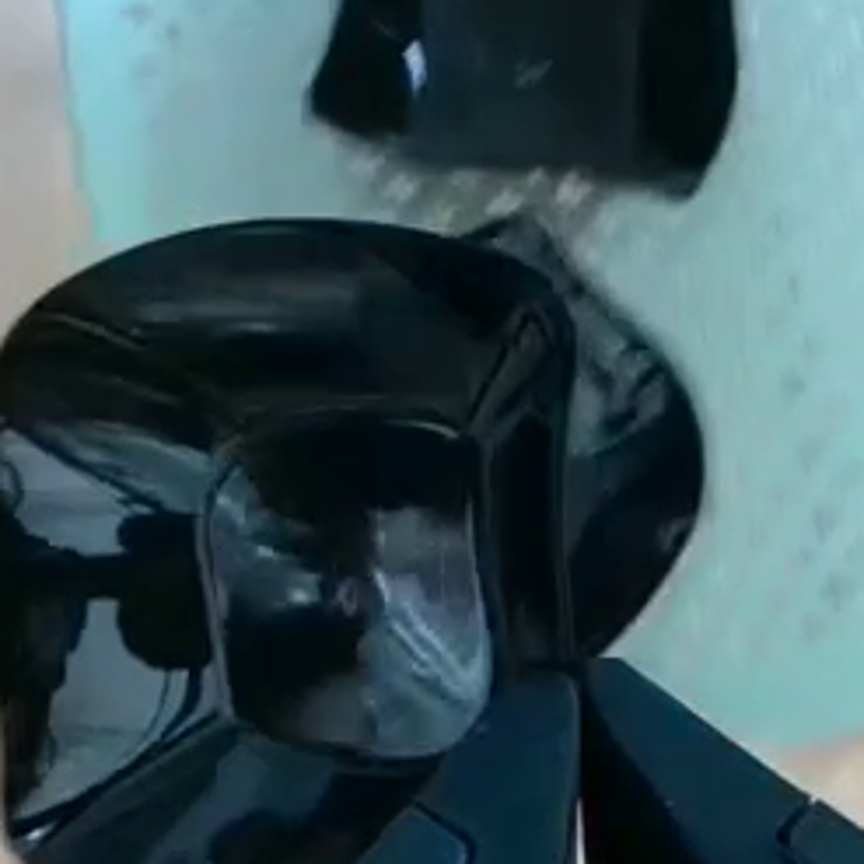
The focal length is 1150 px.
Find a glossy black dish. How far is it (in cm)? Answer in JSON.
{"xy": [533, 54], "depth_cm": 27.3}
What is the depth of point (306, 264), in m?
0.14
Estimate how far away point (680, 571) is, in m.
0.26
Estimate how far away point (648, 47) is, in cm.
27.1
